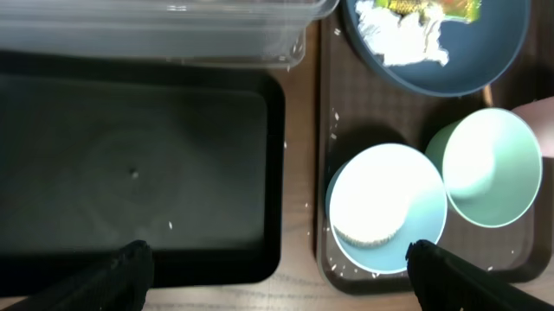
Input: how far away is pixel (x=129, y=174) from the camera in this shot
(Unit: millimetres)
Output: 262
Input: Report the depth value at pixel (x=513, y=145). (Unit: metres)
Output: 0.303
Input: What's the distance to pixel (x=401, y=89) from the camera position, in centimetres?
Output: 31.5
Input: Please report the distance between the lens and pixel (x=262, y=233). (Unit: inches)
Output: 11.2
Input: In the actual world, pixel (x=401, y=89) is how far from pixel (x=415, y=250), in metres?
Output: 0.264
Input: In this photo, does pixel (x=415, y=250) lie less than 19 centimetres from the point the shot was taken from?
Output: Yes.
